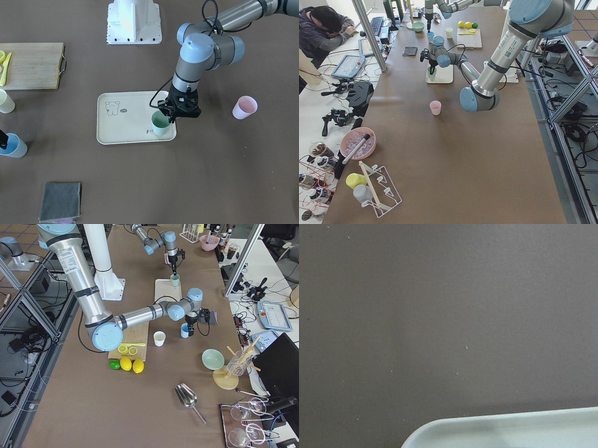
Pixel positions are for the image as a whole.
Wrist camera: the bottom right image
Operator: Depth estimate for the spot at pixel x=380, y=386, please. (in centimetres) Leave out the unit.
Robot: 24.1
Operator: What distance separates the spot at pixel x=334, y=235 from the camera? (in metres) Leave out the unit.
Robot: 0.266
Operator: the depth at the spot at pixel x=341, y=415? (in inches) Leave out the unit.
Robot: 9.1
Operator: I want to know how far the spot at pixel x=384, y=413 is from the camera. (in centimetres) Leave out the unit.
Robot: 23.7
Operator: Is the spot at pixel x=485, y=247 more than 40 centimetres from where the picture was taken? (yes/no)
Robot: no
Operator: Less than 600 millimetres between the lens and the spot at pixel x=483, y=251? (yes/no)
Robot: yes
